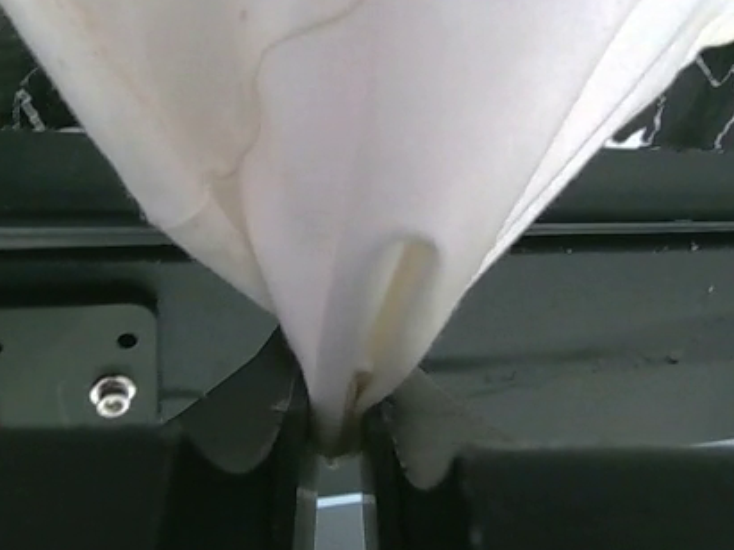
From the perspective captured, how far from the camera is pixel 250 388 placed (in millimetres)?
97

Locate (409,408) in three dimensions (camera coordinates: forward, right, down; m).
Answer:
(0.092, 0.005, 0.017)

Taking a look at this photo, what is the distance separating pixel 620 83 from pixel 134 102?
155mm

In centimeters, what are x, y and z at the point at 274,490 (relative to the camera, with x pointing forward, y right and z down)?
(7.2, -1.0, 2.2)

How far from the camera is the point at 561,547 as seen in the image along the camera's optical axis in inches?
1.26

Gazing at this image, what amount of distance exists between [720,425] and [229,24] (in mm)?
322

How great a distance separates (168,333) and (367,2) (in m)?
0.125

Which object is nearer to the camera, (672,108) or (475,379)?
(672,108)

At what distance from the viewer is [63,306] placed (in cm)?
21.4

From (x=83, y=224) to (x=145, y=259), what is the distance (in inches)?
0.88

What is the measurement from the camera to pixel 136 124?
0.191 m

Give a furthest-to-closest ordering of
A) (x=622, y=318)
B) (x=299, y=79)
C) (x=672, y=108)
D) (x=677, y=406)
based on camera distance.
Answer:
(x=677, y=406), (x=622, y=318), (x=672, y=108), (x=299, y=79)

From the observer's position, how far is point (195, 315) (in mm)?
235

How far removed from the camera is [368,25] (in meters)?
0.195

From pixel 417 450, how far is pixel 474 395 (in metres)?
0.228

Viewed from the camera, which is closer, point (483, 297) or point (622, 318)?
point (483, 297)

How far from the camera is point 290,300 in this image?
0.421 feet

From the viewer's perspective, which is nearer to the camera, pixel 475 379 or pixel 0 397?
pixel 0 397

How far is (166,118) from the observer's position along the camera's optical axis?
193 millimetres

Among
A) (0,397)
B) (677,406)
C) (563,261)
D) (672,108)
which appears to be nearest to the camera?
(0,397)

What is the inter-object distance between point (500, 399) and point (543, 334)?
1.38 inches

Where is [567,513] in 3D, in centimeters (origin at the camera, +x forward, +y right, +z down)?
(3.3, 0.9, 1.1)

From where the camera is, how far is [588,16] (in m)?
0.213
